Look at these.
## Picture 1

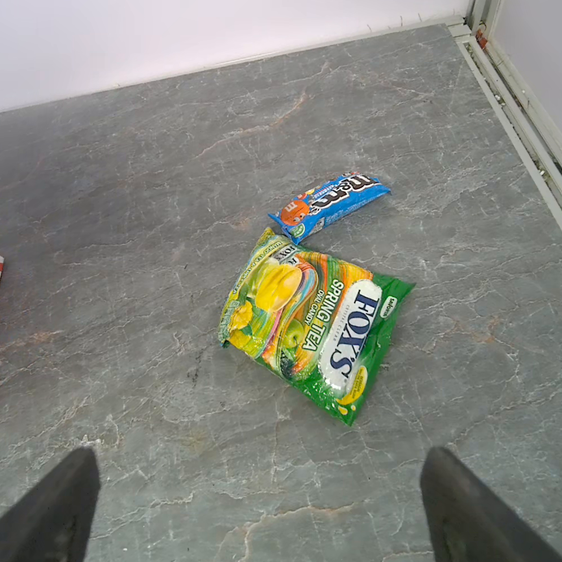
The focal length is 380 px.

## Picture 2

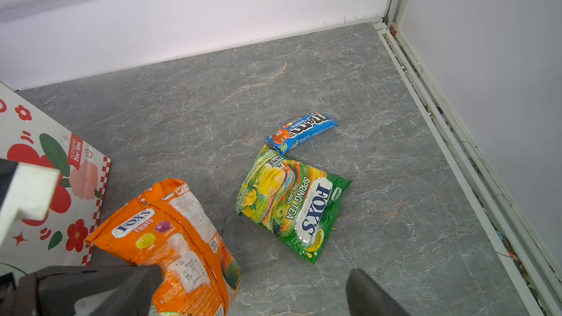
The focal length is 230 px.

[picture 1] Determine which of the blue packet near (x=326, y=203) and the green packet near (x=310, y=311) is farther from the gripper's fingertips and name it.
The blue packet.
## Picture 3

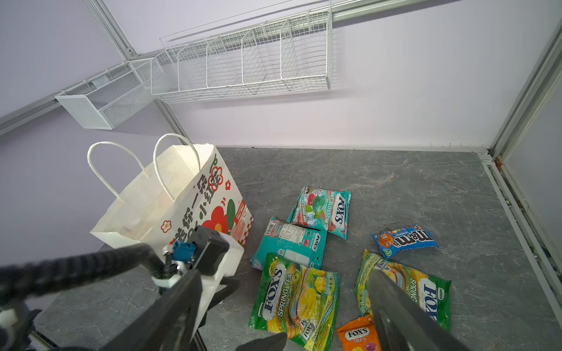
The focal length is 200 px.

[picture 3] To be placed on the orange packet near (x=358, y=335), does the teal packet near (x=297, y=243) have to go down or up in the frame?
Down.
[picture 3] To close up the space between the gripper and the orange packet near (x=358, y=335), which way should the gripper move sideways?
Right.
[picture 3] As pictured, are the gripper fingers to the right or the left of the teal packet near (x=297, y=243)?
Left.
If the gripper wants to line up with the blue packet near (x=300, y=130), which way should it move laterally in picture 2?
Right.
